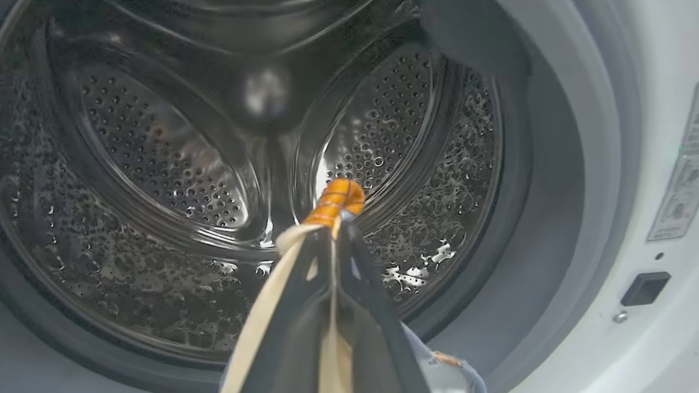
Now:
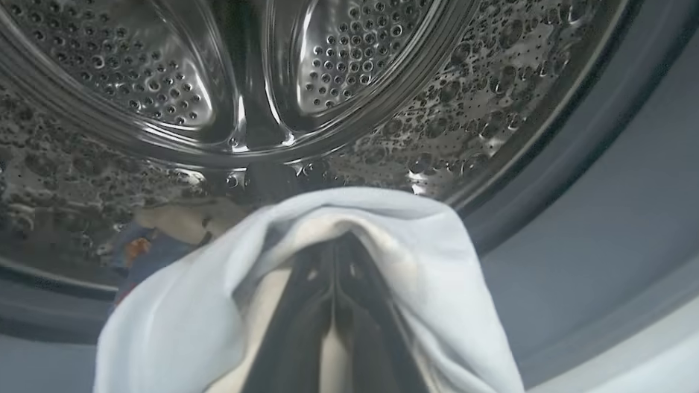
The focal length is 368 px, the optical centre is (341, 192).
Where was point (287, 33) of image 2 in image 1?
[308, 158]
